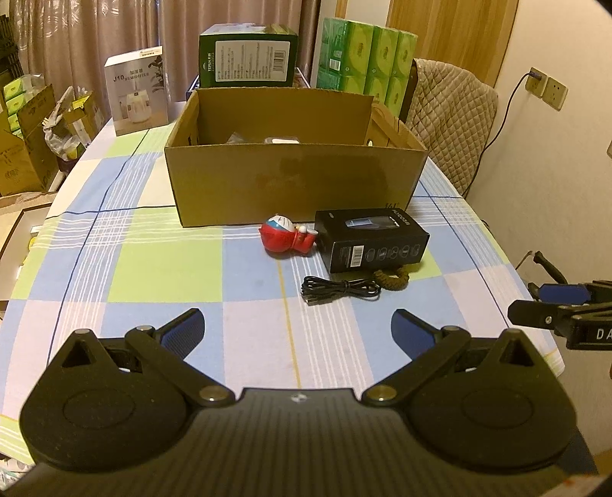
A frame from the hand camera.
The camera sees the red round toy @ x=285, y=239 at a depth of 0.338 meters.
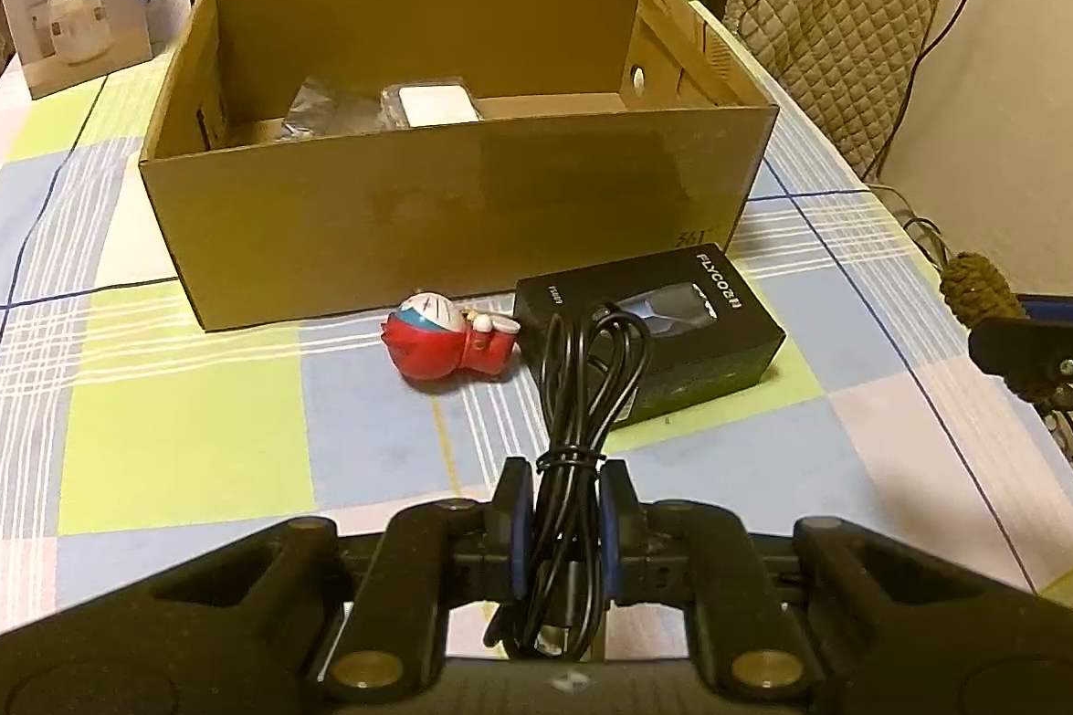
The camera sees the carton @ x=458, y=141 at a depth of 0.309 meters.
